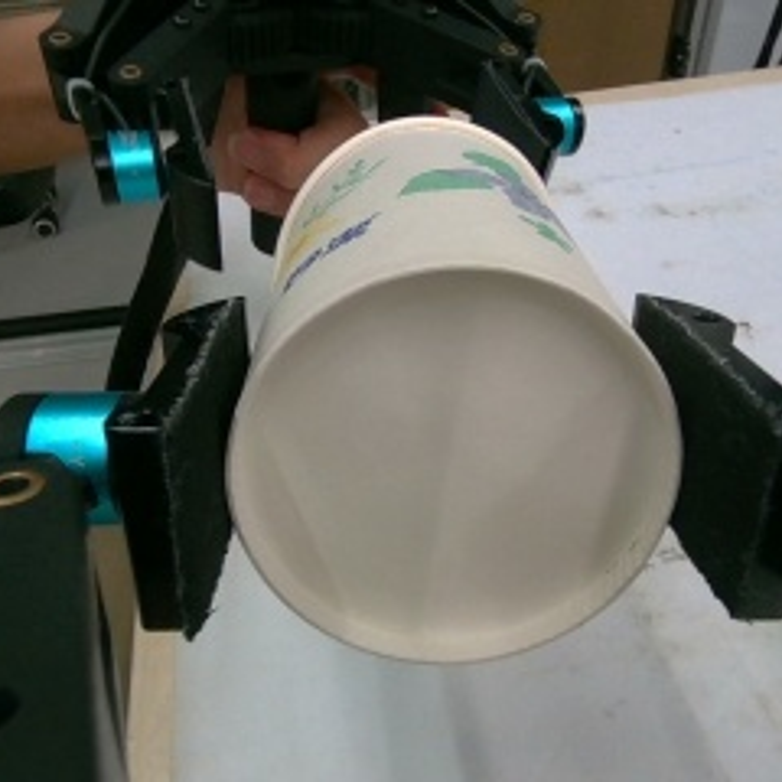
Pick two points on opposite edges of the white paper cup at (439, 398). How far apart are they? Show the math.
Actual span ≈ 5.0 cm
Opposite edges: (238, 525), (605, 294)
Span in pixels = √((605 - 238)² + (525 - 294)²) = 434 px
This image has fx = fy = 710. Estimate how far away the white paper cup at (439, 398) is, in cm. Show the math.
Depth = focal length × actual span / span in pixels = 710 × 5.0 / 434 = 8.2 cm
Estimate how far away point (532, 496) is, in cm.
8.4
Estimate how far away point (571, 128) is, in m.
0.175
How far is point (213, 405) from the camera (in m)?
0.084
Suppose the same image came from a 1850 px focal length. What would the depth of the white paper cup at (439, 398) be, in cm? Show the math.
Depth = focal length × actual span / span in pixels = 1850 × 5.0 / 434 = 21.3 cm
